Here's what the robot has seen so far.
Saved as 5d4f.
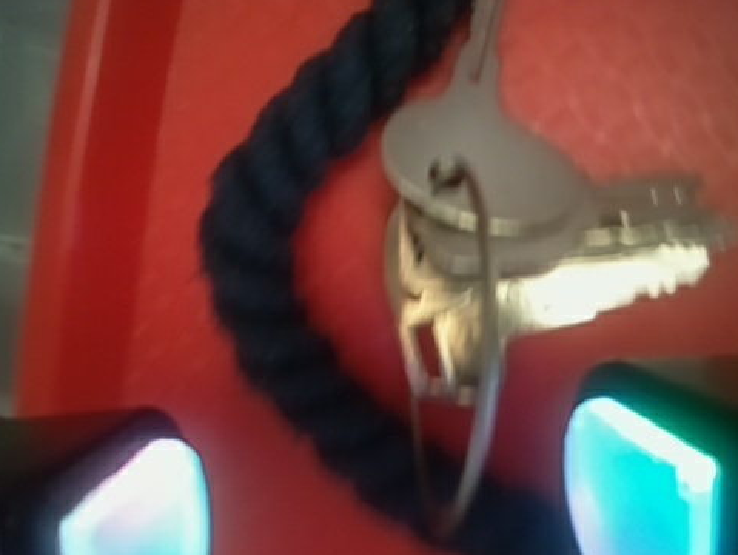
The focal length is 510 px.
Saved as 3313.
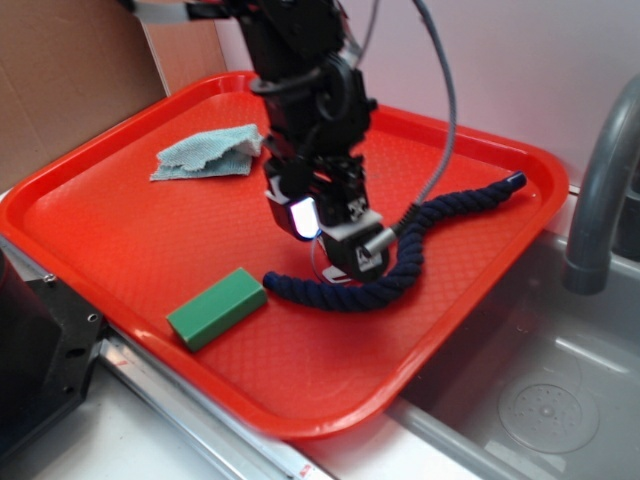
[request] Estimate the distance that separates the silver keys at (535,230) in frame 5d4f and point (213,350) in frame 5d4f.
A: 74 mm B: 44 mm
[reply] A
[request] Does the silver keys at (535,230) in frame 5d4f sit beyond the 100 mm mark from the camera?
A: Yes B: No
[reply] B
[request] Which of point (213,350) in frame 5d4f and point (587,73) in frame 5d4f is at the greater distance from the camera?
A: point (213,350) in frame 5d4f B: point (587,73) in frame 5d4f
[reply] A
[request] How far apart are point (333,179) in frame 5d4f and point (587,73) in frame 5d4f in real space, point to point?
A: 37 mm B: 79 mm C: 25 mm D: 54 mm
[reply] D
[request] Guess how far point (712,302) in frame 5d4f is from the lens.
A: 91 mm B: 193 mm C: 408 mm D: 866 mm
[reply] A
